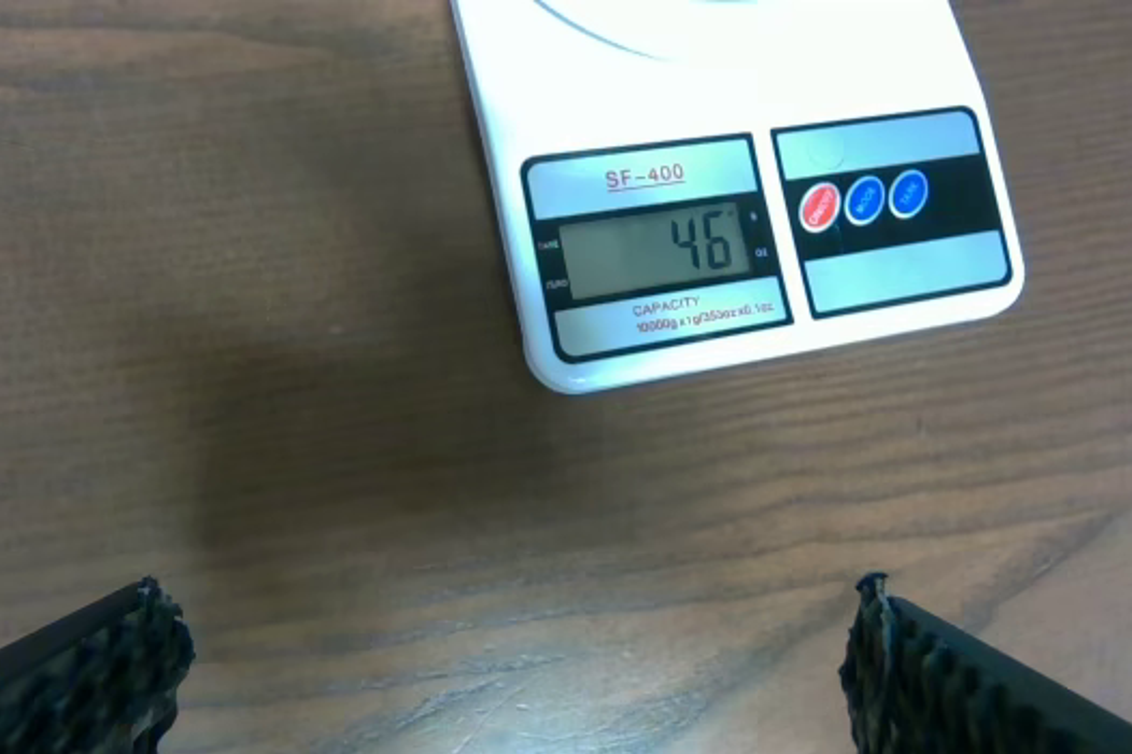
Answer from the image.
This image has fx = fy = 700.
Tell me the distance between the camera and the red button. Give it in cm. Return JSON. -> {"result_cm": 19.7}
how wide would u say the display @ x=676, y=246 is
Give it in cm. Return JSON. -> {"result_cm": 2.0}
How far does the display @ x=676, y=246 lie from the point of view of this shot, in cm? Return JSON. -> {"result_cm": 18.9}
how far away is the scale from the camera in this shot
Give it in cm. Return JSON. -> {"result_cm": 19.4}
